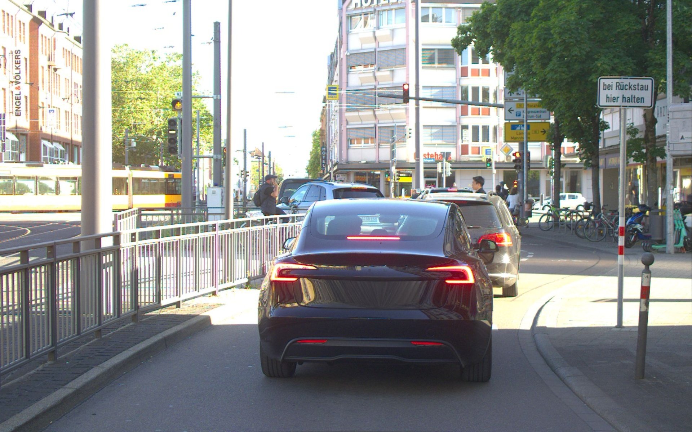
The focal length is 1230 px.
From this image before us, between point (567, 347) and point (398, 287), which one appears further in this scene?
point (567, 347)

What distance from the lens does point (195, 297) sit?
561 inches

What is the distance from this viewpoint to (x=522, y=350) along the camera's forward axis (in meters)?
11.9

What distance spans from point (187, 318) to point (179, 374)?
3089 mm

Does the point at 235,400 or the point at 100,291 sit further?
the point at 100,291

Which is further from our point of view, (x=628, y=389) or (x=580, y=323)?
(x=580, y=323)

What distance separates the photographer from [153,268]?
42.6 ft

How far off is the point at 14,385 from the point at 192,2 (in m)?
22.0

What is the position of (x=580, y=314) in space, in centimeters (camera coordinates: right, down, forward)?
(286, 124, 1487)

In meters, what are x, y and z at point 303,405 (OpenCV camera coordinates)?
(-0.29, 1.39, 8.88)

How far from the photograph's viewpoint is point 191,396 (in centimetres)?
914

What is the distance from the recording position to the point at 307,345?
29.9ft

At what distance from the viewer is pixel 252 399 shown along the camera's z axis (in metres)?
9.06

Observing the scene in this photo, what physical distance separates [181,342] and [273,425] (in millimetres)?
3990

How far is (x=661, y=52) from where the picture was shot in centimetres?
3087

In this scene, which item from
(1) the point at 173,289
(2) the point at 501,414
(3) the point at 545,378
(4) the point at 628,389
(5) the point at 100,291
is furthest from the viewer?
(1) the point at 173,289

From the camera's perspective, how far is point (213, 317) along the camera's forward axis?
13394 mm

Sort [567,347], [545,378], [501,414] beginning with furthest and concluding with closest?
[567,347], [545,378], [501,414]

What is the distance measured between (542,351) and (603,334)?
120 cm

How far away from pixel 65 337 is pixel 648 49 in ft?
82.8

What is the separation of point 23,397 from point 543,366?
15.2ft

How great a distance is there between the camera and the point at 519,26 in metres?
41.2

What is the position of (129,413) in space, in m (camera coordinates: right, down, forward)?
(-1.46, 1.37, 8.43)
